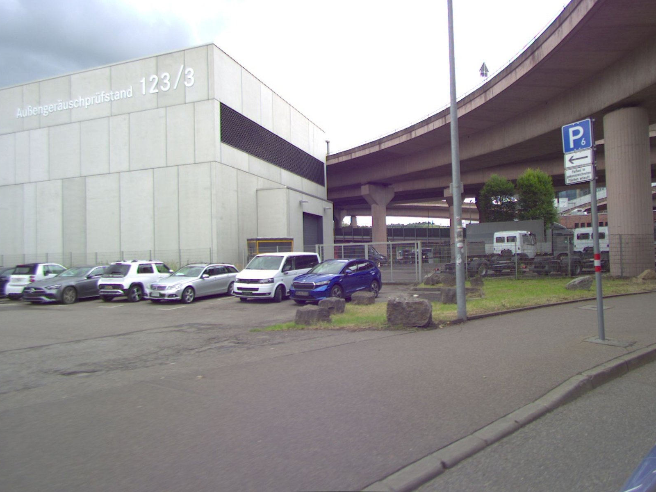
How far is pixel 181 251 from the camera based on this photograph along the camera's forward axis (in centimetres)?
2995

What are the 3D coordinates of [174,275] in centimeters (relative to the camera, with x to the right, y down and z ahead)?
(-609, 114, 1647)

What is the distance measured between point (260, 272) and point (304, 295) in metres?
2.23

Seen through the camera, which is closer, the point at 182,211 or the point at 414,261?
the point at 414,261

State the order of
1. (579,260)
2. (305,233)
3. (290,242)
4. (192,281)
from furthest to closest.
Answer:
(305,233) → (290,242) → (579,260) → (192,281)

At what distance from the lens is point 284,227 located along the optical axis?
3346 cm

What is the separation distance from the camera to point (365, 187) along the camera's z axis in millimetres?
54121

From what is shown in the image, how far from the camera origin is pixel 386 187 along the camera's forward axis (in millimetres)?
55527

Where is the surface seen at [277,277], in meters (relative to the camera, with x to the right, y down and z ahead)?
(-1.92, 1.17, 15.81)

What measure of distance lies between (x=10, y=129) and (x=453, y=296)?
40629 mm

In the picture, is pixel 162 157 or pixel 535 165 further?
pixel 535 165

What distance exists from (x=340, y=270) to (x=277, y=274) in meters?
2.55

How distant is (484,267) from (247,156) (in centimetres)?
2011

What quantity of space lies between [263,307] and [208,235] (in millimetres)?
16593

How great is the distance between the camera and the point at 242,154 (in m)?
32.4

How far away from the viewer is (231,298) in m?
17.2

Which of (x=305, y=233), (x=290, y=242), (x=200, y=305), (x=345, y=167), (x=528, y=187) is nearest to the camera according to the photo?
(x=200, y=305)

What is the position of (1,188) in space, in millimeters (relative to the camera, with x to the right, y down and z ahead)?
(-28458, -4808, 36598)

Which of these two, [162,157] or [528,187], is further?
[528,187]

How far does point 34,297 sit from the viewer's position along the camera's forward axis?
15970mm

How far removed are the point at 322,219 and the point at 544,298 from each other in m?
32.0

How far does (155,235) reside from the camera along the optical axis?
101 feet

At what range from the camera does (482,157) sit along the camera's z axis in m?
37.2
